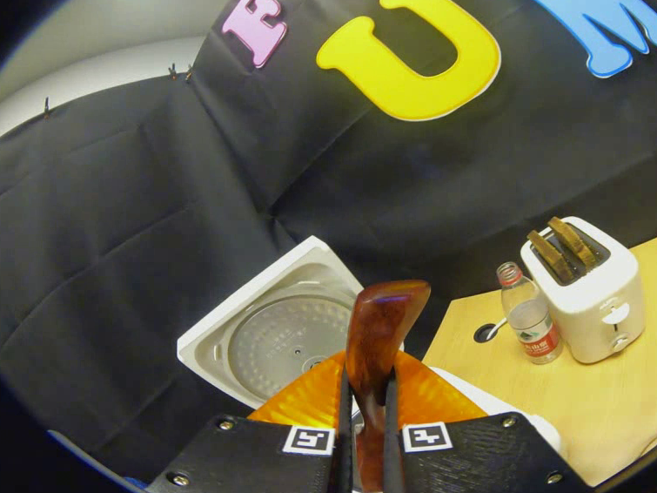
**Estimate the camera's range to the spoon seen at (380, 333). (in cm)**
9.8

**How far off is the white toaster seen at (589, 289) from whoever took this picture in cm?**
22.4

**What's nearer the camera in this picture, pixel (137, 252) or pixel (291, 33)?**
pixel (291, 33)

